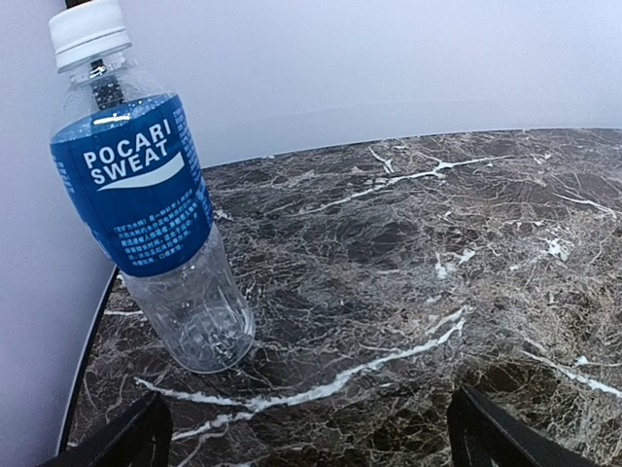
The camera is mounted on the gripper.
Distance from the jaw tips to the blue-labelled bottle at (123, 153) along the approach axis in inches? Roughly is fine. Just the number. 2
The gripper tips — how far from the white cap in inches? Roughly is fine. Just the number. 6
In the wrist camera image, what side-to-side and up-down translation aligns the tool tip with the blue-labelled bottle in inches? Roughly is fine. left by 3 and up by 3
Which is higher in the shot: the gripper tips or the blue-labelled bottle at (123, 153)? the blue-labelled bottle at (123, 153)
